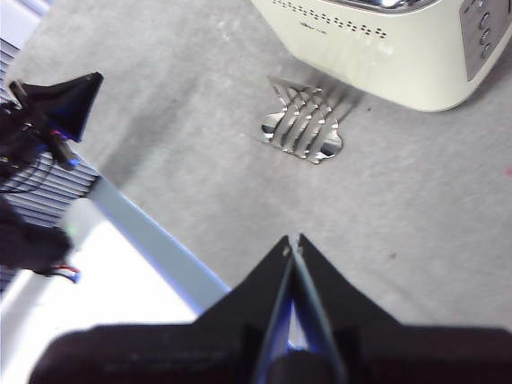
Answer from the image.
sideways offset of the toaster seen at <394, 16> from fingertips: Right by 7.0 centimetres
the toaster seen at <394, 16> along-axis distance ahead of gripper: 19.7 centimetres
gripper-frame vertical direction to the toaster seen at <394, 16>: Up
